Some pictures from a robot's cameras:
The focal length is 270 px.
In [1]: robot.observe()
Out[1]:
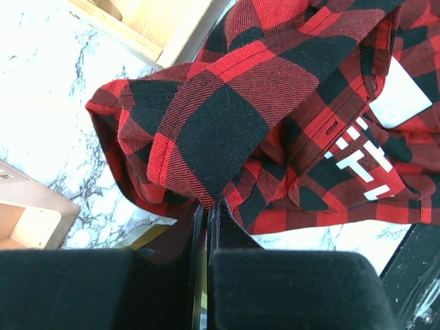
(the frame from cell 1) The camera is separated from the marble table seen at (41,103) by 0.334 m.
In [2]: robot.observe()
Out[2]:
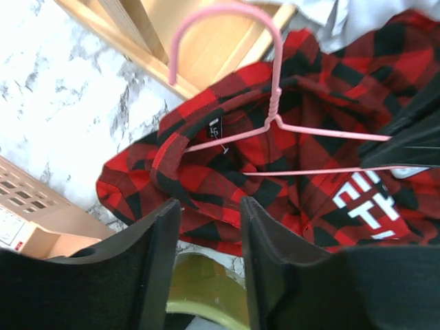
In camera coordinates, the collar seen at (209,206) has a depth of 0.277 m.
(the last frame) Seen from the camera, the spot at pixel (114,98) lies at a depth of 0.355 m.
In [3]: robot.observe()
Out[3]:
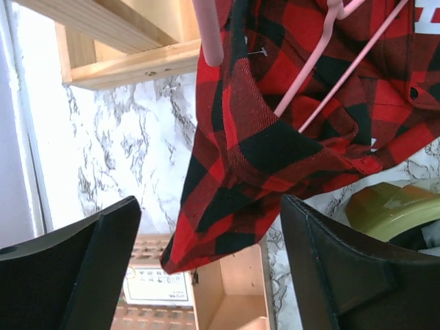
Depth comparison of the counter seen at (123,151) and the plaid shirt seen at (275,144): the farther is the counter.
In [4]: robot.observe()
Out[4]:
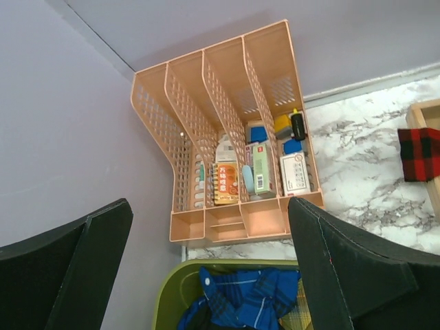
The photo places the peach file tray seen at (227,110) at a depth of 0.600 m.
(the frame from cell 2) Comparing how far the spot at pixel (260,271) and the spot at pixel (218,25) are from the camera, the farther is the spot at pixel (218,25).
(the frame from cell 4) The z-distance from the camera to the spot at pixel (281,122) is 0.671 m.
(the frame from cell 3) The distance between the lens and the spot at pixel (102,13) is 0.201 m.
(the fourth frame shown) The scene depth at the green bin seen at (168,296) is 0.469 m.
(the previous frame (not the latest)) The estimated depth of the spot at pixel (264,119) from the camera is 0.153 m.
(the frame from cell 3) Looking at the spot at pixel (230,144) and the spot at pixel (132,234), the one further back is the spot at pixel (230,144).
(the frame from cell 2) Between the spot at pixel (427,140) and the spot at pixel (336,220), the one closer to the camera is the spot at pixel (427,140).
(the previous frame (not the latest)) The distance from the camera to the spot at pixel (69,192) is 0.398 m.
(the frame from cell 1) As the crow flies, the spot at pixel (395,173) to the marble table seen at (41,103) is 0.416 m.
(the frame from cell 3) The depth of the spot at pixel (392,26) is 0.216 m.
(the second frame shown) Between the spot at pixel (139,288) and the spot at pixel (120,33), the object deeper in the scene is the spot at pixel (120,33).
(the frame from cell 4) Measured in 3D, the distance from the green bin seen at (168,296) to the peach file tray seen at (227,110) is 0.390 m.
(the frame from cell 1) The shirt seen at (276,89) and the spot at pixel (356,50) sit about 0.177 m from each other.
